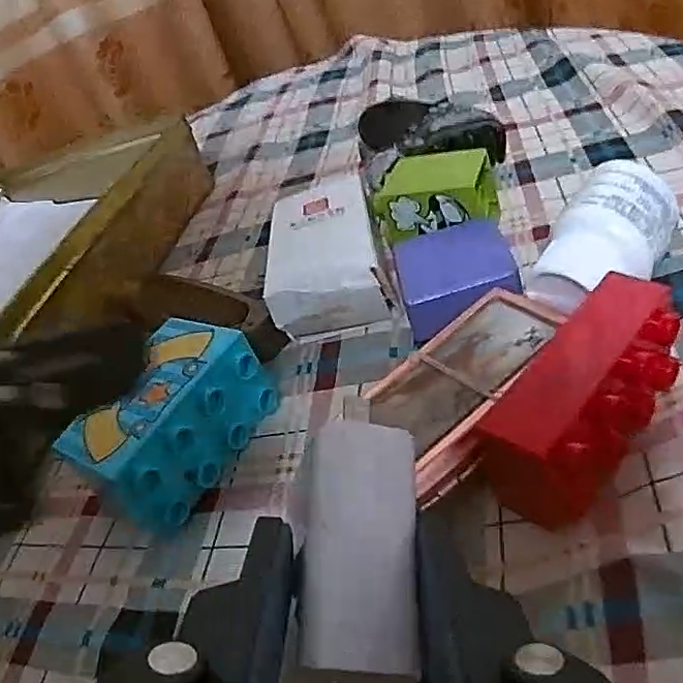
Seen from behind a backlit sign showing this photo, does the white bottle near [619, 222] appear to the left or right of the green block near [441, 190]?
left
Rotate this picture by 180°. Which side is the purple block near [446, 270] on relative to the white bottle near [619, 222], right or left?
right
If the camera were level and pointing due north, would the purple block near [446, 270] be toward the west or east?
east
